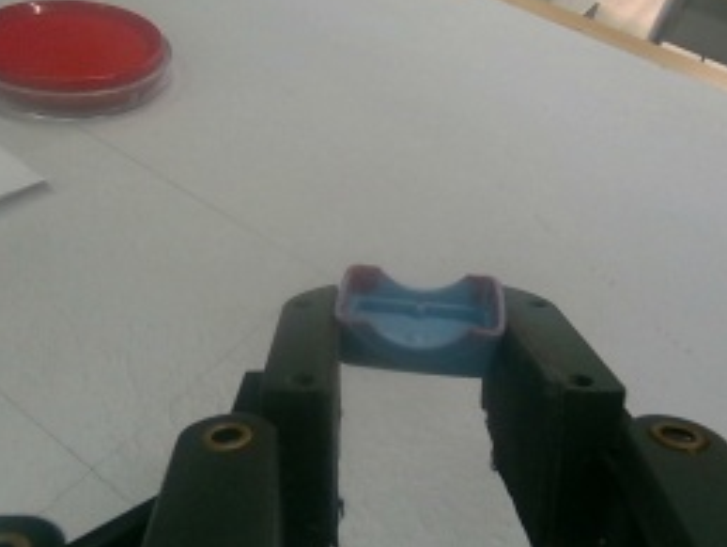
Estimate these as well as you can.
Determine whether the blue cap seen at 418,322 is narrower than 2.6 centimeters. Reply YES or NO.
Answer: YES.
